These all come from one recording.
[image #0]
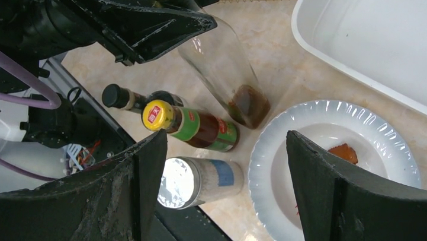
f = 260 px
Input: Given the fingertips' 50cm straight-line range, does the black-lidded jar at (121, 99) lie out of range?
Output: No.
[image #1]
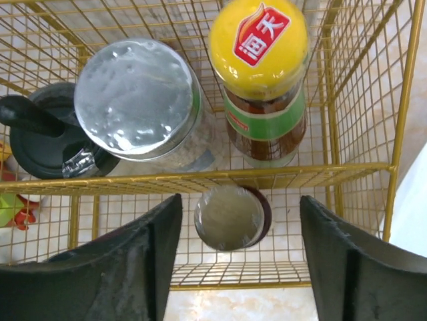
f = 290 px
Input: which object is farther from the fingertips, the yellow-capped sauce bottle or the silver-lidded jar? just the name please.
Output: The yellow-capped sauce bottle.
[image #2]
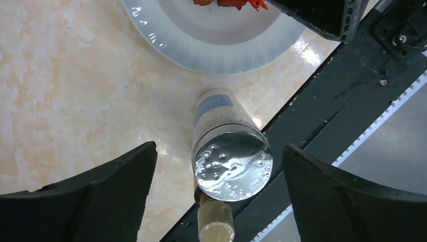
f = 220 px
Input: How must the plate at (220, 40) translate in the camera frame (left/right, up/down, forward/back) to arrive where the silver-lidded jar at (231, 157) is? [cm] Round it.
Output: 1cm right, 11cm down, 9cm back.
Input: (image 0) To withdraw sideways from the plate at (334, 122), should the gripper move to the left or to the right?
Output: Left.
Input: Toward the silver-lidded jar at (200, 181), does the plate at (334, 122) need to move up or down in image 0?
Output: Down.
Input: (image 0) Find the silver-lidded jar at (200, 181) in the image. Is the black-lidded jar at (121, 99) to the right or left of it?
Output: Left.
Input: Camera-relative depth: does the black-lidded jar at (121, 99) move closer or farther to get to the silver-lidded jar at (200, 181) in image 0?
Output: Closer.
